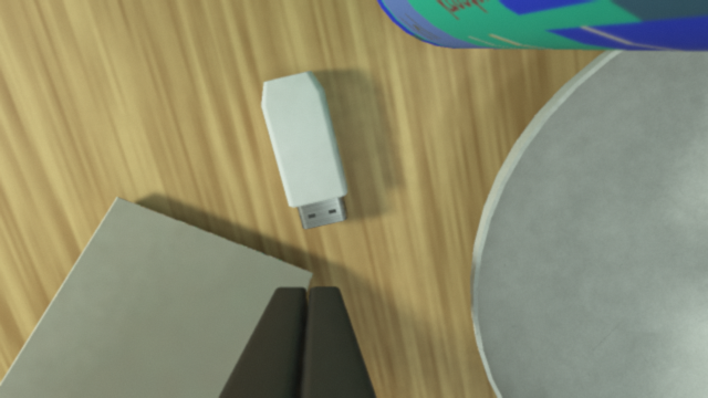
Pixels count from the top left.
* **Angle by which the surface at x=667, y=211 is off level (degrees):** 0
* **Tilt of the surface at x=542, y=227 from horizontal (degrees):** 26
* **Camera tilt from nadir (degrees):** 16
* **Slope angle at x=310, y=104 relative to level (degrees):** 0
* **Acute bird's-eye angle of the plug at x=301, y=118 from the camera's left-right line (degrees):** 77
